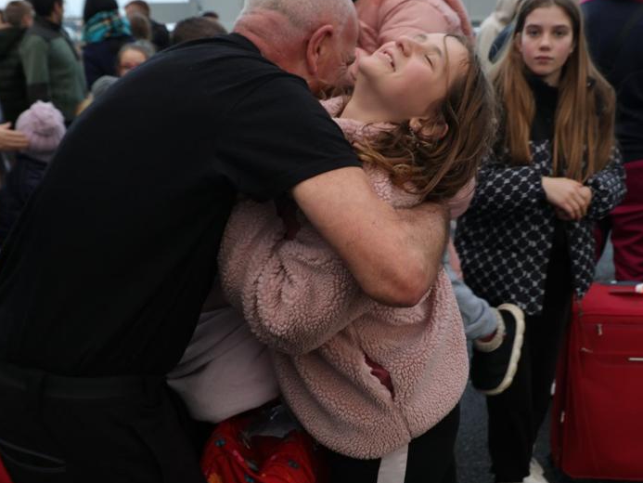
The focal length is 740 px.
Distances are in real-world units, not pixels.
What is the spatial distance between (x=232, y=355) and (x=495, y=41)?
352cm

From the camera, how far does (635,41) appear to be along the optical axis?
3.26 m

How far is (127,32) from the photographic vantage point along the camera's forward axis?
6.51 metres

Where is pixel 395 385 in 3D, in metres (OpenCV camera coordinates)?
(0.15, 0.29, 1.48)

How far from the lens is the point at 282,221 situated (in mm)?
1340

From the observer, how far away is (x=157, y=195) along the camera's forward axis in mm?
1239

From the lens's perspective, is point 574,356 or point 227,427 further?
point 574,356

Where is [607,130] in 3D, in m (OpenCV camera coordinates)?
(1.03, -0.40, 2.67)

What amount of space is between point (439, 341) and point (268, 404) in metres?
0.40

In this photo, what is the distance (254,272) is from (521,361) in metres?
1.59

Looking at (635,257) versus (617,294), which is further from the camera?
(635,257)

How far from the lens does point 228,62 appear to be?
1.26m

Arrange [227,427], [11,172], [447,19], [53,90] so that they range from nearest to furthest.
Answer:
[227,427], [447,19], [11,172], [53,90]

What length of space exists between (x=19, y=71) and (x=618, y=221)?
15.2ft

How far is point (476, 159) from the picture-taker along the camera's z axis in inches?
58.5

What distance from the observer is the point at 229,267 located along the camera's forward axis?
1315 mm

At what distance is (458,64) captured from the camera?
58.5 inches

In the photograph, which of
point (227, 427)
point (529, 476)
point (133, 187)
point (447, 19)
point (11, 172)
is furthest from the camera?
point (11, 172)

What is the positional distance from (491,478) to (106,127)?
8.12 ft

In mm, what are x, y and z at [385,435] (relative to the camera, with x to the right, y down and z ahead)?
(131, 397, 1494)

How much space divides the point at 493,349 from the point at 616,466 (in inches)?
37.1

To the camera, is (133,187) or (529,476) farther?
(529,476)

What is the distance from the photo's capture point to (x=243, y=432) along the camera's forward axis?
1.58 meters
